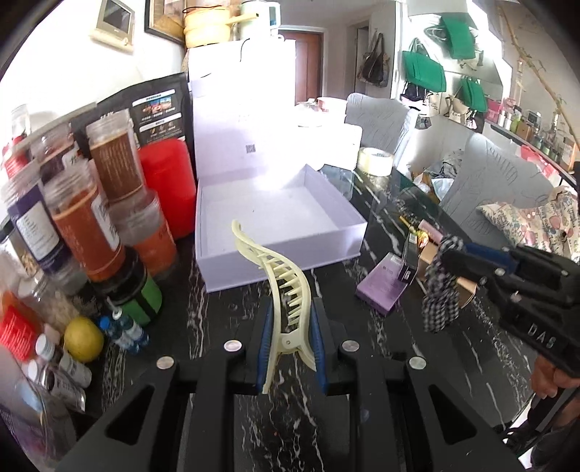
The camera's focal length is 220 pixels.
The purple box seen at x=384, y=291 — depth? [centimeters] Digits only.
25.3
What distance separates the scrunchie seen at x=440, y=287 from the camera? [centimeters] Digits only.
14.5
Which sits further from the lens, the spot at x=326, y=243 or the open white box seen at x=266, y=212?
open white box seen at x=266, y=212
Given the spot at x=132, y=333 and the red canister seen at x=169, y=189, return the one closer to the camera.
spot at x=132, y=333
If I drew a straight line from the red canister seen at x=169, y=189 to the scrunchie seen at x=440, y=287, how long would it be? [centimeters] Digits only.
34.7
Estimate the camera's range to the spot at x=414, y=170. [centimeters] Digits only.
204.0
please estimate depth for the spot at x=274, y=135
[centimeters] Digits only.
42.5
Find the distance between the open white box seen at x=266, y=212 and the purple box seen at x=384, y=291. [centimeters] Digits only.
24.3
